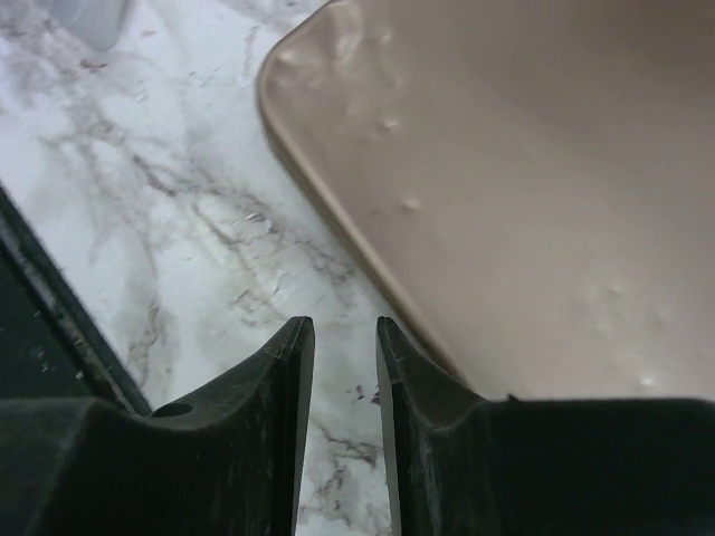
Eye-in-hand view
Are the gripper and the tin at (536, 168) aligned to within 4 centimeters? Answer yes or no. No
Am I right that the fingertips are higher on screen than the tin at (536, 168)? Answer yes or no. No
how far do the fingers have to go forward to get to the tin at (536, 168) ~3 centimeters
